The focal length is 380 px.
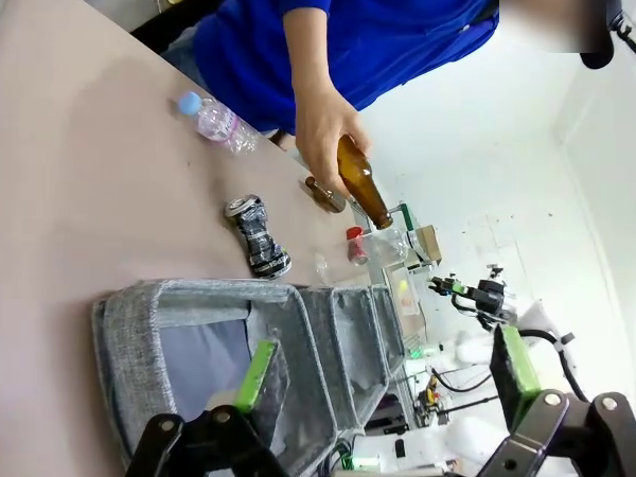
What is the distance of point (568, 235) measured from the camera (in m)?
3.399

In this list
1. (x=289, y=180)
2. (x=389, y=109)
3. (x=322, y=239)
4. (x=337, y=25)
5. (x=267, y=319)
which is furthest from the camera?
(x=389, y=109)

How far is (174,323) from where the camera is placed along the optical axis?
0.376 m

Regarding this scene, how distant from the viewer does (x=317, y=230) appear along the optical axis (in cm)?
94.2

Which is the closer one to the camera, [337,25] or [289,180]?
[337,25]

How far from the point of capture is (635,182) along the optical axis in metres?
2.353

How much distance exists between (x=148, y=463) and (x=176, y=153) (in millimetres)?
468

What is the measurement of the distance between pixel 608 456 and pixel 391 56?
0.742 m

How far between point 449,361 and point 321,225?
1.821 metres

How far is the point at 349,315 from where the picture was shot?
82.2 cm

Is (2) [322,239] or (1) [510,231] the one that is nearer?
(2) [322,239]

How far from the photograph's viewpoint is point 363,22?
612 mm

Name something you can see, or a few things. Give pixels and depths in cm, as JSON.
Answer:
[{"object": "dark can", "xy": [259, 236], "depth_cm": 55.9}]

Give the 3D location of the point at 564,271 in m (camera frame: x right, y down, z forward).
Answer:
(2.539, 0.345, 3.397)

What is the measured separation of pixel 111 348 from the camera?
26.6 cm

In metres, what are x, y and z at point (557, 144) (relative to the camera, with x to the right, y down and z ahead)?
(2.572, -1.015, 3.509)

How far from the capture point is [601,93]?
2428 mm

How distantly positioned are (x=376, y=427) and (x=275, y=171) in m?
1.997
